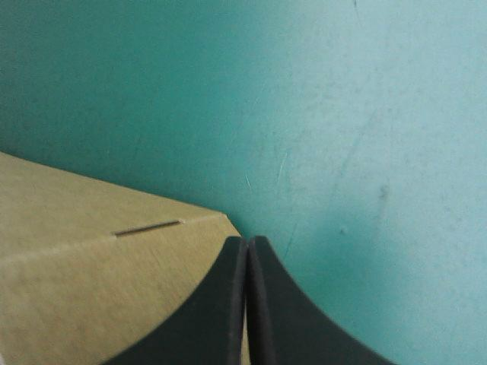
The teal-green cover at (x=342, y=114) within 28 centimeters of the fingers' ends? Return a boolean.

True

